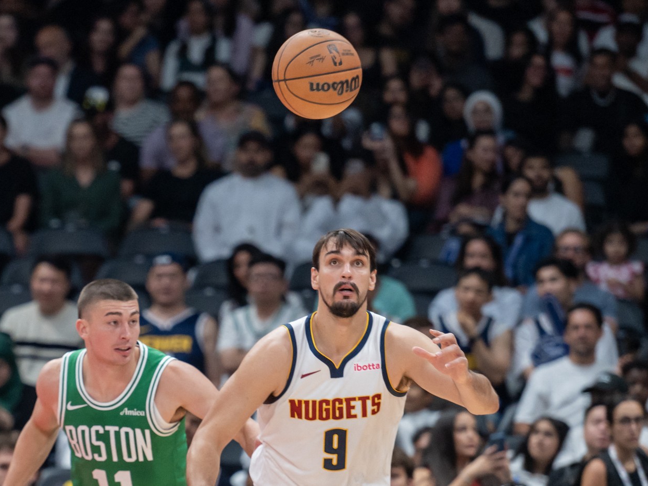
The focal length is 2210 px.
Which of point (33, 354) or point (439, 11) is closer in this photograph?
point (33, 354)

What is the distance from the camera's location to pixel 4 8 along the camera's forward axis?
82.9 feet

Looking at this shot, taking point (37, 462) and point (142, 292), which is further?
point (142, 292)

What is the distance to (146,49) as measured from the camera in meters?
24.9

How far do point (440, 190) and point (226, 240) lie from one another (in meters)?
2.41

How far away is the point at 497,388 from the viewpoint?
57.8ft

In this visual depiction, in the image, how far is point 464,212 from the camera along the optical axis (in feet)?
68.4

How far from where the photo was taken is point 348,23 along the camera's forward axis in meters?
23.3

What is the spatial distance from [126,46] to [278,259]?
24.3ft

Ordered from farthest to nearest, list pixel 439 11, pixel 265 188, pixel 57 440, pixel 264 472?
1. pixel 439 11
2. pixel 265 188
3. pixel 57 440
4. pixel 264 472

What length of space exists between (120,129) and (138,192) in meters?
0.80

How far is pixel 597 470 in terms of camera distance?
1409 cm

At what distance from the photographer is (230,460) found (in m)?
16.3

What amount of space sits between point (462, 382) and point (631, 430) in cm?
490

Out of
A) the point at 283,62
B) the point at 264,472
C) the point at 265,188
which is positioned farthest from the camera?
the point at 265,188

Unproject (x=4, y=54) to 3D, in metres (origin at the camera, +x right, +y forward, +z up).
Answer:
(-3.52, 24.37, 2.08)

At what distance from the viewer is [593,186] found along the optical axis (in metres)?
22.1

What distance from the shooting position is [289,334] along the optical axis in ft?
33.9

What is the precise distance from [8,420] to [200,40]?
30.3ft

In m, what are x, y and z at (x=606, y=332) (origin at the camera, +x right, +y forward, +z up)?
(2.23, 17.41, -0.71)

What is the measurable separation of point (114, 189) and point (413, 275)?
3171 millimetres

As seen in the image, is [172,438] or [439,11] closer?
[172,438]

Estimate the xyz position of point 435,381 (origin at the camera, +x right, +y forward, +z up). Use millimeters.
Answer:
(515, 10209, -639)
